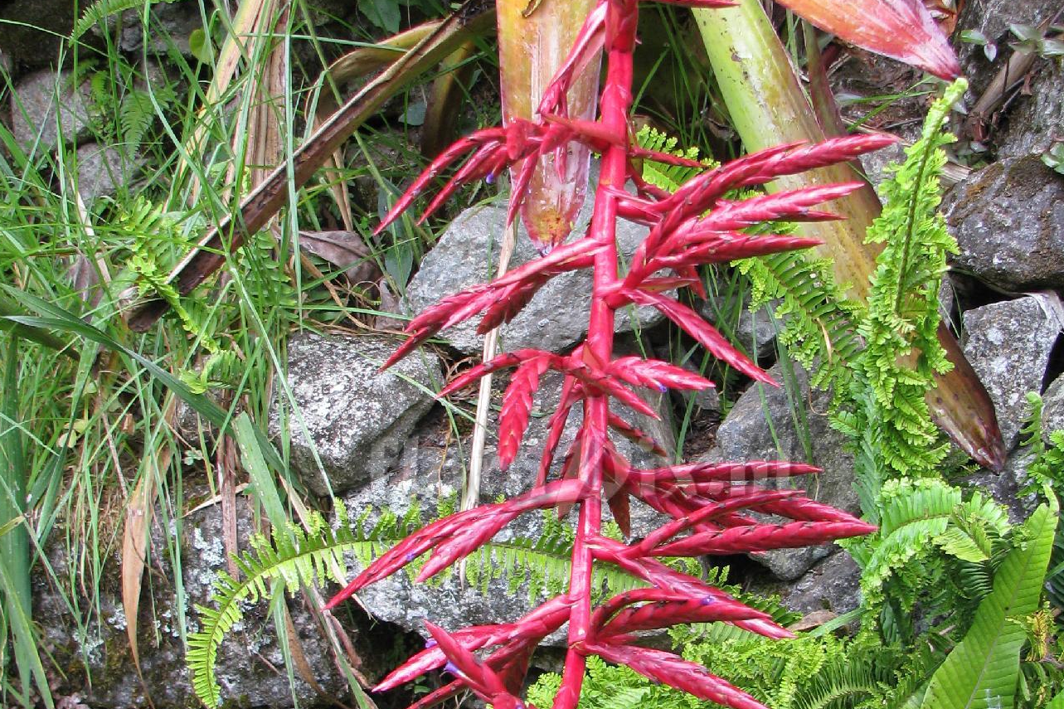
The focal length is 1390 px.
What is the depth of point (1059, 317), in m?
1.025
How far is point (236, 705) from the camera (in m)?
1.055
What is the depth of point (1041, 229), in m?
1.038
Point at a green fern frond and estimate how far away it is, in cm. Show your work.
Location: (283, 577)
Endpoints: (187, 650), (387, 511)
Size in the image = √((387 - 187)² + (650 - 511)²) = 244 px
Actual size ≈ 15.2 cm
Distance from the camera = focal length × actual size / size in the image = 1390 × 15.2 / 244 = 86.6 cm
